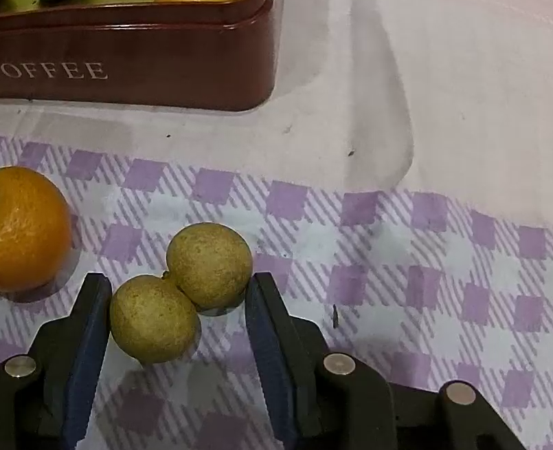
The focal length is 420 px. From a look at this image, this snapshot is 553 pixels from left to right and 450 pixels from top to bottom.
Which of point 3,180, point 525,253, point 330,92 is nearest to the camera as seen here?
point 3,180

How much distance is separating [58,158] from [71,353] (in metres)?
0.10

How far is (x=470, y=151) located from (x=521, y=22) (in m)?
0.10

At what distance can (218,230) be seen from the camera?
0.393ft

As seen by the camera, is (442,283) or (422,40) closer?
(442,283)

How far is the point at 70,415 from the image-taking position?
6.8 centimetres

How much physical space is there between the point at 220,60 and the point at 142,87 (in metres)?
0.04

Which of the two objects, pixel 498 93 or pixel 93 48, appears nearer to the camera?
pixel 93 48

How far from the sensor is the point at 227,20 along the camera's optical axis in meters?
0.12

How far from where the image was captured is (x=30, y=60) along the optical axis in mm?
134

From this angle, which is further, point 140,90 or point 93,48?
point 140,90

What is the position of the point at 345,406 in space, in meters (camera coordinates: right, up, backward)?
(0.014, -0.034, -0.074)

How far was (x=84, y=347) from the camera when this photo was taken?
3.31 inches

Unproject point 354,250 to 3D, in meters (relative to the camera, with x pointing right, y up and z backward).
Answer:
(0.026, -0.009, -0.137)

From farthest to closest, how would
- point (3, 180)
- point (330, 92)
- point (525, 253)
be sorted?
1. point (330, 92)
2. point (525, 253)
3. point (3, 180)

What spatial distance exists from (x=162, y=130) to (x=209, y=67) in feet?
0.11

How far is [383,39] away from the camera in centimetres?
17.0

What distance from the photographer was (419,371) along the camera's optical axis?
0.12m

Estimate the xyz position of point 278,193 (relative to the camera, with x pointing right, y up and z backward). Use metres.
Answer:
(0.001, 0.011, -0.146)

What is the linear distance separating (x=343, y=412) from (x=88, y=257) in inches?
3.98

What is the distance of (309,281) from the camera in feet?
0.45

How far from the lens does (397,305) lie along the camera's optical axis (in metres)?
0.12

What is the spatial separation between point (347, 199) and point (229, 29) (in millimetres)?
69
